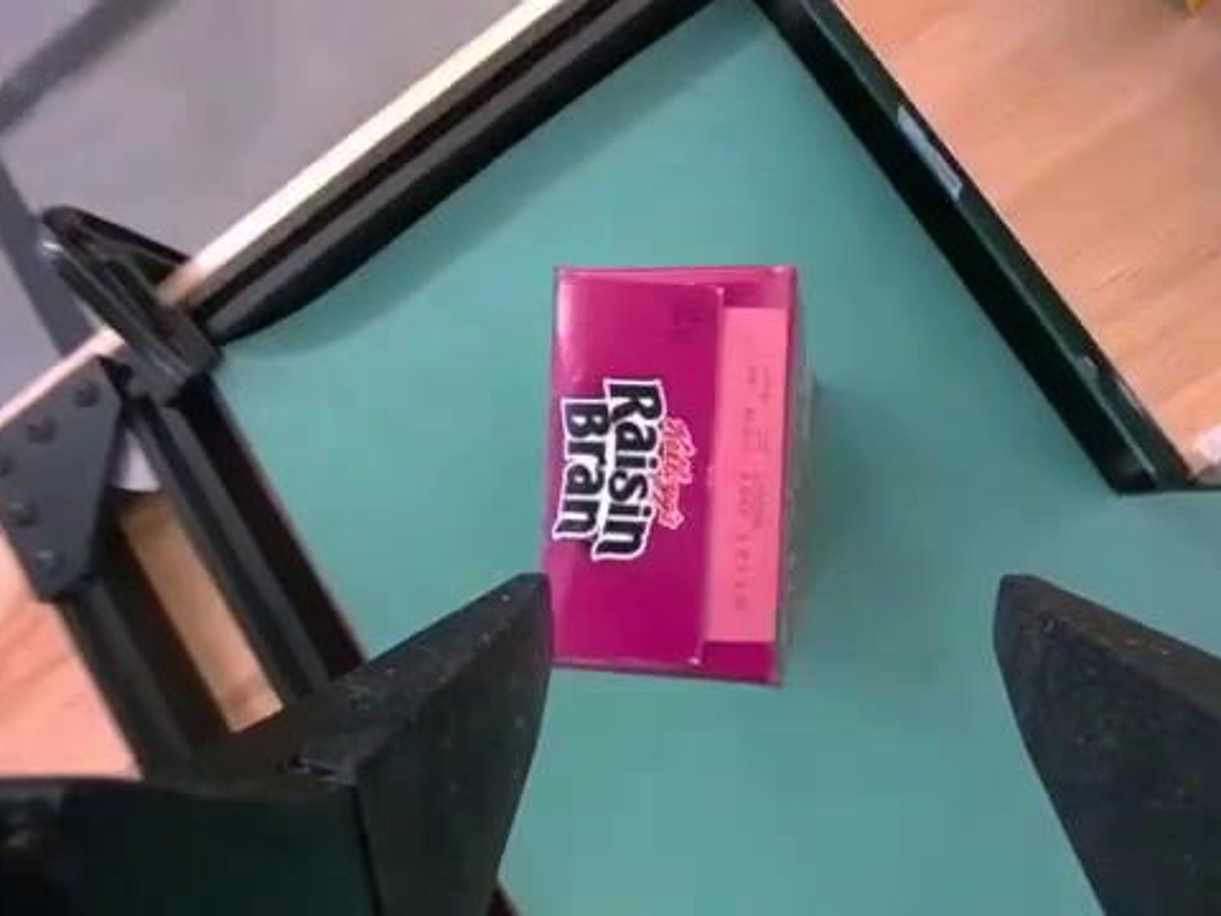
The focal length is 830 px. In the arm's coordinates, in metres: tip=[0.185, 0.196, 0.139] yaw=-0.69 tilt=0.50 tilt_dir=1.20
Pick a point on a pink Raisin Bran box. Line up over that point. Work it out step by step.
Pink Raisin Bran box: at (672, 477)
Spot straight below the gripper: (789, 603)
Error right in the picture: about -0.019 m
Error up in the picture: about 0.021 m
Picture right, in the arm's axes = (cos(yaw), sin(yaw)) = (cos(-0.69), sin(-0.69)) = (0.771, -0.637)
Picture up, in the arm's axes = (-sin(yaw), cos(yaw)) = (0.637, 0.771)
Move = error right * picture right + error up * picture up = -0.019 * (0.771, -0.637) + 0.021 * (0.637, 0.771) = (-0.001, 0.028) m
Target = tip + move = (0.185, 0.196) + (-0.001, 0.028) = (0.184, 0.224) m
Length of the move = sqrt((-0.001)^2 + 0.028^2) = 0.028 m
Lined up before the move (within 0.02 m)? 0.028 >= 0.02, so no
